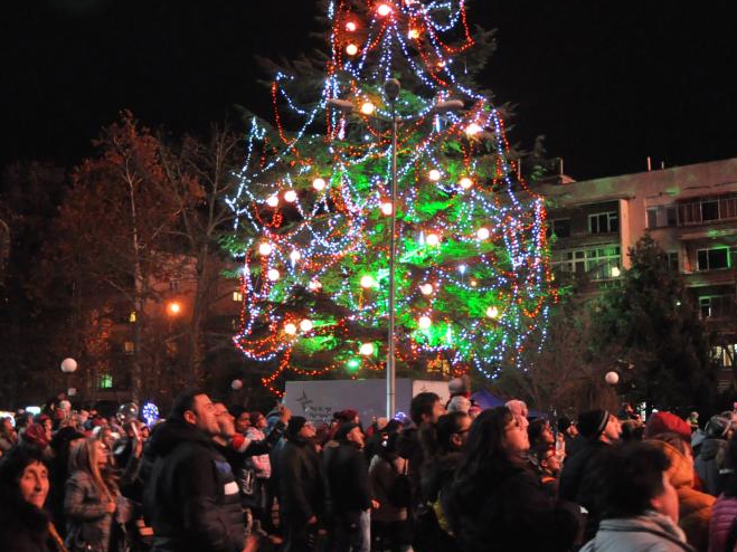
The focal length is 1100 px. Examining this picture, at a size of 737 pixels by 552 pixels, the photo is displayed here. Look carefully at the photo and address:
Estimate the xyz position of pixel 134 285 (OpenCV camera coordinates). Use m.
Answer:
(-9.71, 0.39, 45.55)

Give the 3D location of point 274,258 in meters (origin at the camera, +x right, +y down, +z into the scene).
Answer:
(-2.71, -0.50, 31.65)

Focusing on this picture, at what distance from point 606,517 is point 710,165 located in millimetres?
61404

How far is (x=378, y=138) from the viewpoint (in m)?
31.0

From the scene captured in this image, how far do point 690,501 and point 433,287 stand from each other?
24064mm

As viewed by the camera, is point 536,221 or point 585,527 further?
point 536,221

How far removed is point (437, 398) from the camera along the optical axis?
408 inches

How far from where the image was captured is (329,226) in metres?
31.0

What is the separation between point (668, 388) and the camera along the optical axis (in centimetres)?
4171

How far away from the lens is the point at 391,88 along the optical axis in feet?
67.1

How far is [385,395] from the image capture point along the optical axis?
23.1 meters

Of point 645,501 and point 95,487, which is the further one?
point 95,487

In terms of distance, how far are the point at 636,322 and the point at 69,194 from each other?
24.0 metres

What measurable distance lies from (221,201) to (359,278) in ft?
46.8

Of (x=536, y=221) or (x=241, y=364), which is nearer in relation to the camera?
(x=536, y=221)

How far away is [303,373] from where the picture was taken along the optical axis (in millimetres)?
33874

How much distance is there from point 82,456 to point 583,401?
95.5ft

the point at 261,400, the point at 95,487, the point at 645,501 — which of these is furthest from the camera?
the point at 261,400

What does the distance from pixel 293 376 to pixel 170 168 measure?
41.5ft

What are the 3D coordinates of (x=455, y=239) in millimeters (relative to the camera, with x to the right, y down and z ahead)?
(2413, -1010, 30541)

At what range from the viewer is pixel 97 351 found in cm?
4834

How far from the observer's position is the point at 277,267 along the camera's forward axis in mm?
31760

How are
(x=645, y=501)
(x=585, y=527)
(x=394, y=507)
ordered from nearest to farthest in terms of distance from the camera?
(x=645, y=501) → (x=585, y=527) → (x=394, y=507)
